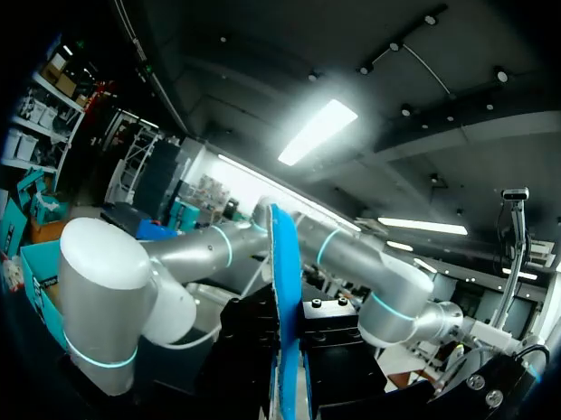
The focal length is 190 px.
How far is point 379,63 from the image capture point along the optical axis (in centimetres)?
130.6

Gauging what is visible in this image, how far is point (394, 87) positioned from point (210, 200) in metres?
4.322

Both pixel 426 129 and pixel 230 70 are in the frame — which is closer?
pixel 426 129

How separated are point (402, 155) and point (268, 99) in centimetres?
217.5

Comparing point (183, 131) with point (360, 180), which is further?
point (183, 131)

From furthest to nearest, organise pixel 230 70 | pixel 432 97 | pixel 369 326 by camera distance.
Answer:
pixel 230 70
pixel 432 97
pixel 369 326

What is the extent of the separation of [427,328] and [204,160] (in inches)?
211.06

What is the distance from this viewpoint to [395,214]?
13.463 feet

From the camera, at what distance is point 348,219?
4757mm

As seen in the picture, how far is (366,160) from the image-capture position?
2.648 metres

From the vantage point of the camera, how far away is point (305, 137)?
2448 millimetres

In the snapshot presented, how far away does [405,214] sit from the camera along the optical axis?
382.9 cm

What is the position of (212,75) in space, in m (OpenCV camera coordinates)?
(-1.210, -2.339, 2.559)

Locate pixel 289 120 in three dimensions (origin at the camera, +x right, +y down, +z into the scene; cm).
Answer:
(13.4, -152.6, 300.7)

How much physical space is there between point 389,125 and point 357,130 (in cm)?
51.7

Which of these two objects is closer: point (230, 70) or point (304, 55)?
point (304, 55)

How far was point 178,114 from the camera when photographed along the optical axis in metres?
3.924

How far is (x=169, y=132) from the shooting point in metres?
4.335

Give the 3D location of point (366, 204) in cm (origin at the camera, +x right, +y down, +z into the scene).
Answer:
(217.0, -14.7, 453.2)

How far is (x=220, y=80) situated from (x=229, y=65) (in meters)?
0.499

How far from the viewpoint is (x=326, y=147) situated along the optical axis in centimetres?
318.6

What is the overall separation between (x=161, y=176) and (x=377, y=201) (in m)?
4.235

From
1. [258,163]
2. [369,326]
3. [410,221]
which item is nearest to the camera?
[369,326]
